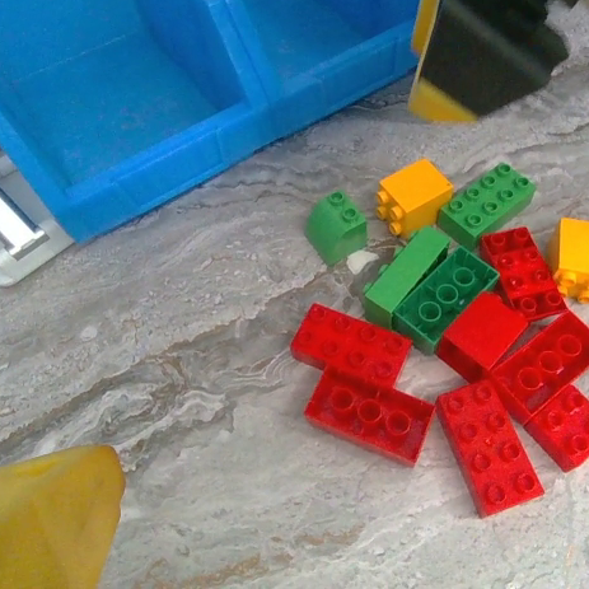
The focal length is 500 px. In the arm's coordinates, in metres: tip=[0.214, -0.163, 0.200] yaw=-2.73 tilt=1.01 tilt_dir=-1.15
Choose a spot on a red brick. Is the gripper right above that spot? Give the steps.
Red brick: at (368, 419)
Spot straight below the gripper: (378, 550)
Error right in the picture ≈ -0.003 m
Error up in the picture ≈ 0.063 m
Picture right, in the arm's axes = (cos(yaw), sin(yaw)) = (cos(-2.73), sin(-2.73)) = (-0.916, -0.400)
Picture up, in the arm's axes = (-sin(yaw), cos(yaw)) = (0.400, -0.916)
Move = error right × picture right + error up × picture up = -0.003 × (-0.916, -0.400) + 0.063 × (0.400, -0.916) = (0.028, -0.057) m
Goal = tip + move = (0.214, -0.163) + (0.028, -0.057) = (0.242, -0.220) m
Distance to move = √(0.028² + (-0.057)²) = 0.064 m
Lined up (within 0.02 m)? 0.064 ≥ 0.02, so no
